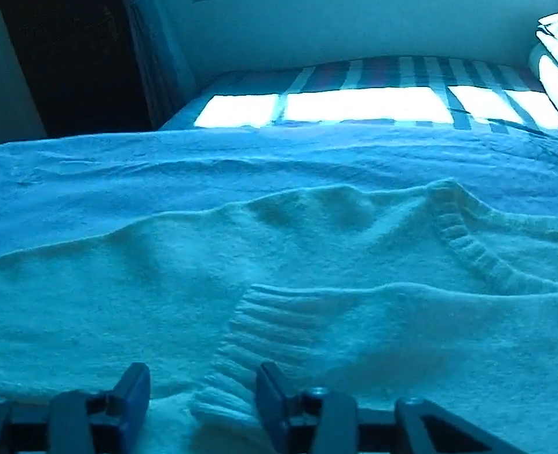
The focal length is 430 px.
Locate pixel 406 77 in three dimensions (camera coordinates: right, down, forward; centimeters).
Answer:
(46.1, -52.5, 142.3)

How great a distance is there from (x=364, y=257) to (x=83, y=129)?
2371 millimetres

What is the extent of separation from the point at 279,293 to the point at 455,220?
0.110 m

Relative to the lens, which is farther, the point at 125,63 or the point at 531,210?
the point at 125,63

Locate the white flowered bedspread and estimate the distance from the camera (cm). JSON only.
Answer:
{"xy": [40, 181], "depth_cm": 39.3}

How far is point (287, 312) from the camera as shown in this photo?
0.591 ft

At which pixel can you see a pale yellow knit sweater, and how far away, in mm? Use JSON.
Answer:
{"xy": [359, 273], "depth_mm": 211}

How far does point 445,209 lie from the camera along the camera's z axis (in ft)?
0.765

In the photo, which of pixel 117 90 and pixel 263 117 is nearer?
pixel 263 117

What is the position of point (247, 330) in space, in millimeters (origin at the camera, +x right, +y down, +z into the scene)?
(-12, 41, 171)

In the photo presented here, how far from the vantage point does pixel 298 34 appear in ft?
5.550

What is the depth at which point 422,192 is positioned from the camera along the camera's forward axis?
242mm

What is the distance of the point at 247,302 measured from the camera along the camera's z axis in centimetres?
19.2

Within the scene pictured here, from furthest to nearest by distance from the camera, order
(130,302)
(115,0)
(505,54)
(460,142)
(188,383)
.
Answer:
(115,0)
(505,54)
(460,142)
(130,302)
(188,383)

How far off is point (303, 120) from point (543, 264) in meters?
1.049

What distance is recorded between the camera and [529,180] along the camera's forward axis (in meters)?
0.264

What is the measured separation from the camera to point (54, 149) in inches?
18.32

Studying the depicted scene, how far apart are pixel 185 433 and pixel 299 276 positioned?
0.336 ft

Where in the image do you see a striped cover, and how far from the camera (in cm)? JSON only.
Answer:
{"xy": [359, 82], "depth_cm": 143.1}

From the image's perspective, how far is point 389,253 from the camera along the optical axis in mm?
219
